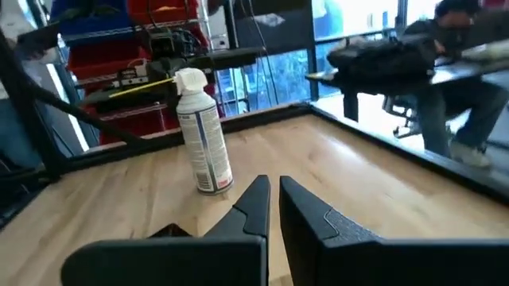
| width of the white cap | 1.9 inches |
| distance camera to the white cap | 15.8 inches |
